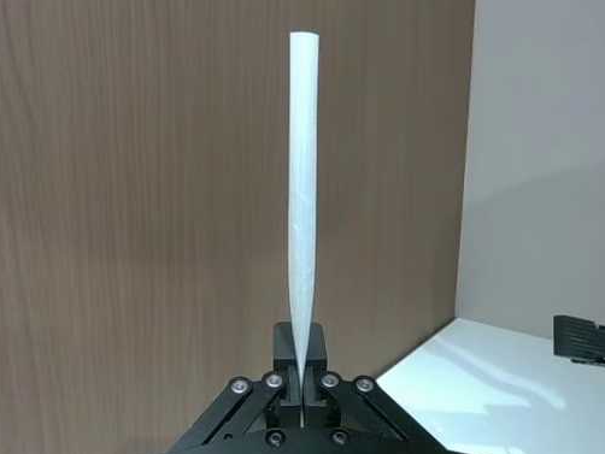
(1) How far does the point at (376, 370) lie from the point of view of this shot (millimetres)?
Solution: ~628 millimetres
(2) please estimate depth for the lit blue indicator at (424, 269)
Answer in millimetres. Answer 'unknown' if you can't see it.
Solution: unknown
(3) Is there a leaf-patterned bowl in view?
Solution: No
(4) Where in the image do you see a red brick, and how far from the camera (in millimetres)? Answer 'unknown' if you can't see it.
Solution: unknown
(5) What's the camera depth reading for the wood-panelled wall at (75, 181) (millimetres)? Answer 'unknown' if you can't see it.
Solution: ~270 millimetres
